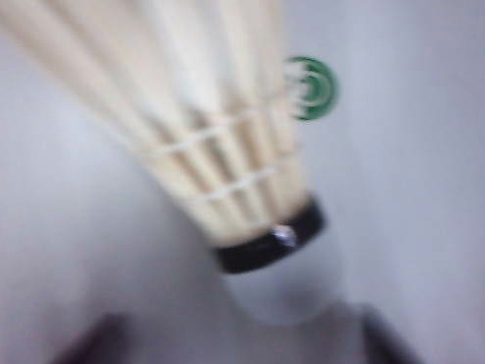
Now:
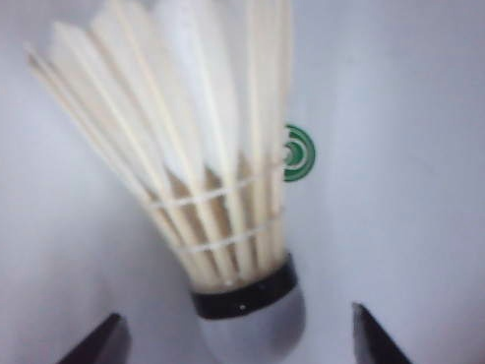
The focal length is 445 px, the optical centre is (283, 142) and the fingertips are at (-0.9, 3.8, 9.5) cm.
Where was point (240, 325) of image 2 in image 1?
[269, 275]
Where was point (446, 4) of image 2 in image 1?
out of view
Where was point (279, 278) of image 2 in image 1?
[306, 221]
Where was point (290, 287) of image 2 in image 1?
[321, 230]
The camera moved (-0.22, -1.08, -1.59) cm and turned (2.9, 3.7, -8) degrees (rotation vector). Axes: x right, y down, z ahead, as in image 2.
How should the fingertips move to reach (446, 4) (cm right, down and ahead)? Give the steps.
Same point in image 1: out of view, so can't triangulate
Estimated depth: about 16.0 cm
Right of the camera = (x - centre x) * depth / focal length = (446 - 283) * 16.0 / 445 = 5.9 cm
Down from the camera = (y - centre y) * depth / focal length = (4 - 142) * 16.0 / 445 = -5.0 cm
From the fingertips = (right, down, depth) - fingertips = (5.9, -5.0, 16.0) - (-0.9, 3.8, 9.5) = (6.8, -8.8, 6.5) cm
Between the fingers? no
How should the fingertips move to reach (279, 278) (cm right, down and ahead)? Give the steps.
Same point in image 1: (306, 221)
Lens distortion: small
Corrected for the turn = (306, 221) rotated by (-2.9, -3.7, 8) degrees = (265, 245)
Disparity in y = 245 - 278 = -33 px
Pixels from centre = 245 - 142 = 103 px
Depth = (focal length * move down - pixels from centre * move ahead) / disparity = (445 * (-1.08) - 103 * (-1.59)) / (-33) = (-480.6 - (-163.77)) / (-33) = -316.83 / (-33) = 9.6 cm
Right of the camera = (x - centre x) * depth / focal length = (279 - 283) * 9.6 / 445 = -0.1 cm
Down from the camera = (y - centre y) * depth / focal length = (278 - 142) * 9.6 / 445 = 2.9 cm
From the fingertips = (right, down, depth) - fingertips = (-0.1, 2.9, 9.6) - (-0.9, 3.8, 9.5) = (0.8, -0.9, 0.1) cm
Between the fingers? maybe
